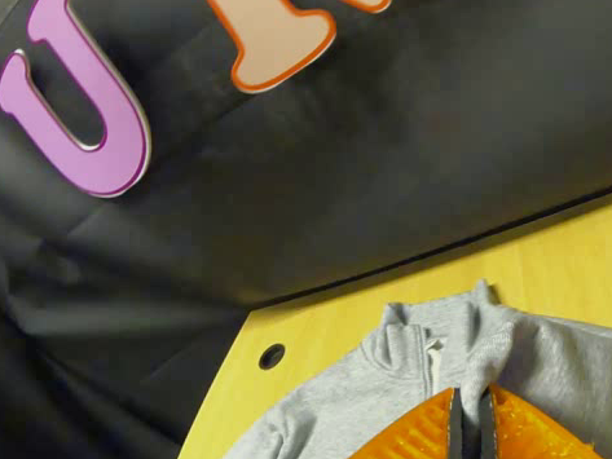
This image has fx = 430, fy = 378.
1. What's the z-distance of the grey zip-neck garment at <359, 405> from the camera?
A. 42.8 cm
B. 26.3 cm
A
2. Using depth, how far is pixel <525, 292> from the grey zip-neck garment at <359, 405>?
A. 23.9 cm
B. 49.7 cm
A
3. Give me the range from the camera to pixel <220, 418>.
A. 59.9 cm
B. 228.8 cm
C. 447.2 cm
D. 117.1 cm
A
